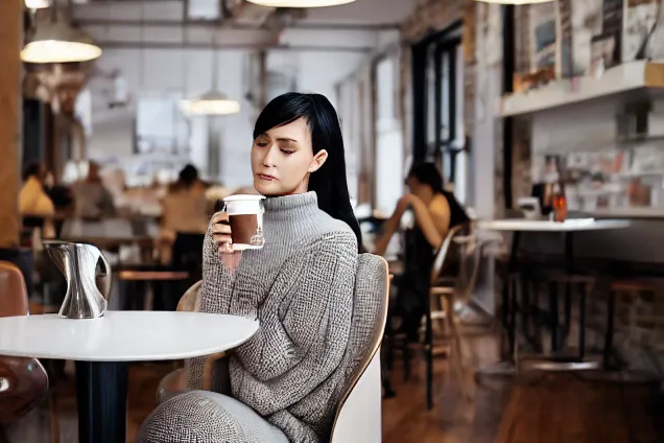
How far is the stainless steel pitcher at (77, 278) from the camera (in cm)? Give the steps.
Edges: (77, 243), (77, 319)
True span ≈ 17.3 cm
Span in the image = 319 - 243 = 76 px
Focal length ≈ 1000 px
Distance from the camera = focal length × true span / span in the image = 1000 × 17.3 / 76 = 227.6 cm
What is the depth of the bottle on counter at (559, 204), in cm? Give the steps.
Edges: (559, 181), (562, 221)
True span ≈ 18.4 cm
Span in the image = √((562 - 559)² + (221 - 181)²) = 40 px
Distance from the camera = focal length × true span / span in the image = 1000 × 18.4 / 40 = 460.0 cm
